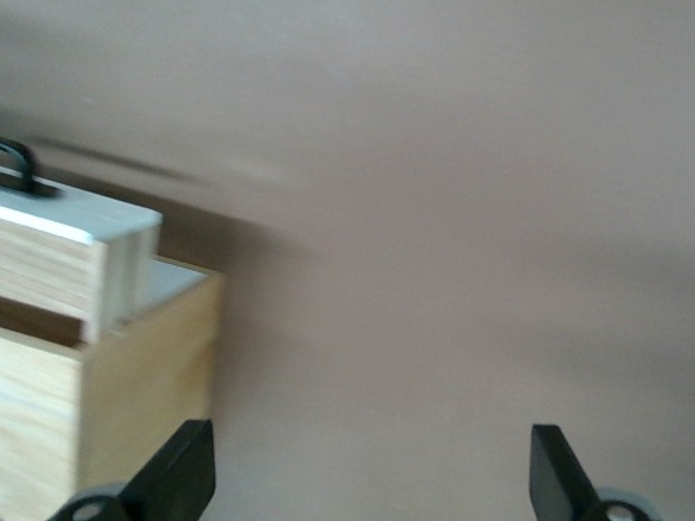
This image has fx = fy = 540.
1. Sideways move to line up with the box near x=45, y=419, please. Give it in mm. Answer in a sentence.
The sideways correction needed to align the end effector with the box near x=45, y=419 is 256 mm to the left.
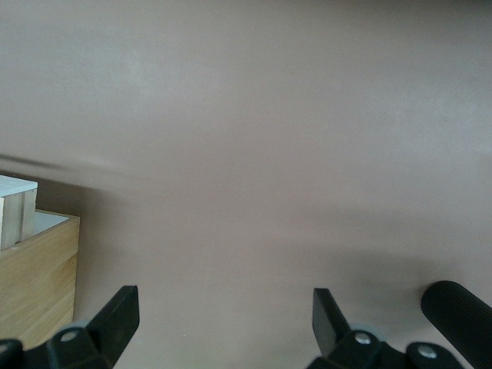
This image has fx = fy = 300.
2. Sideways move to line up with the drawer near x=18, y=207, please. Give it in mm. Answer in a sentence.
The sideways correction needed to align the end effector with the drawer is 320 mm to the left.
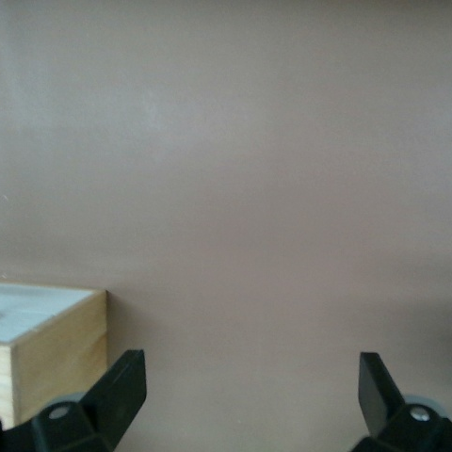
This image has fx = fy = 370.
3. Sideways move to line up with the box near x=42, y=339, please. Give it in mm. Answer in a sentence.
The sideways correction needed to align the end effector with the box near x=42, y=339 is 290 mm to the left.
